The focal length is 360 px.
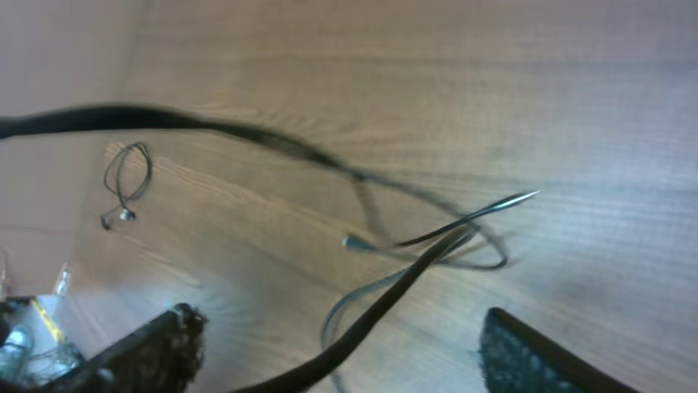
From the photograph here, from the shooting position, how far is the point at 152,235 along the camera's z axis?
2.122 ft

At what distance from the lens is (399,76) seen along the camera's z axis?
1.376ft

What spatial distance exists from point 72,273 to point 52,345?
0.528 ft

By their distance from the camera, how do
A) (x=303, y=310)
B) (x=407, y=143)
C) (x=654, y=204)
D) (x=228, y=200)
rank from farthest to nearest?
(x=228, y=200) > (x=303, y=310) > (x=407, y=143) > (x=654, y=204)

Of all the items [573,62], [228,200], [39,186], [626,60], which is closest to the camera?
[626,60]

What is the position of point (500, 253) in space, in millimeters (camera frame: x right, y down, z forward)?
(144, 55, 330)

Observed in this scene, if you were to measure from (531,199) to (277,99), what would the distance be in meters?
0.369

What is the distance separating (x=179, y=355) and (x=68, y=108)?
897 mm

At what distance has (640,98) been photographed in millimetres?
292

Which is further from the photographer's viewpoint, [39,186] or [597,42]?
[39,186]

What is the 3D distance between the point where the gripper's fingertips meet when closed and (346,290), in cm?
32.4

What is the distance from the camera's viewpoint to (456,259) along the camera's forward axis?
35.0 centimetres

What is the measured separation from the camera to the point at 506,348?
81 mm

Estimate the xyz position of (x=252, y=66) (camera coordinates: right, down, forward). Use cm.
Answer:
(-15.2, -20.8, 57.1)

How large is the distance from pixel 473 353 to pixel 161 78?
74.5 centimetres

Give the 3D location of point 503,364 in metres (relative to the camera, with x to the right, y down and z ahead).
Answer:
(0.037, 0.040, 0.082)

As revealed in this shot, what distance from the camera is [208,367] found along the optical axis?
0.511 metres

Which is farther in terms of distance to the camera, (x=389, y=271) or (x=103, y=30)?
(x=103, y=30)

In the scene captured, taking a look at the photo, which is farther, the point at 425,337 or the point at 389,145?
the point at 389,145

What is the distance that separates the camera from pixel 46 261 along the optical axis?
78.0 cm

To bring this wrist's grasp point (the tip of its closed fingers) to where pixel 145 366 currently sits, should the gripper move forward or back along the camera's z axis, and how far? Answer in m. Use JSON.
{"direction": "back", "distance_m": 0.028}

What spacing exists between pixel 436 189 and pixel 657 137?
184 mm

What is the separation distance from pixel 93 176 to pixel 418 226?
0.798 meters

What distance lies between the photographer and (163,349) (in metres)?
0.073

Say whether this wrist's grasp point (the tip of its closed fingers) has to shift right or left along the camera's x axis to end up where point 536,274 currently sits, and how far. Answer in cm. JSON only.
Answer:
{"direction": "right", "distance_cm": 16.8}

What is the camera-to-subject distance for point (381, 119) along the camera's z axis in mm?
424

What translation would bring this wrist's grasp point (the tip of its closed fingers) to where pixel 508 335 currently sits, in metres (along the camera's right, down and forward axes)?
(0.037, -0.003, -0.015)
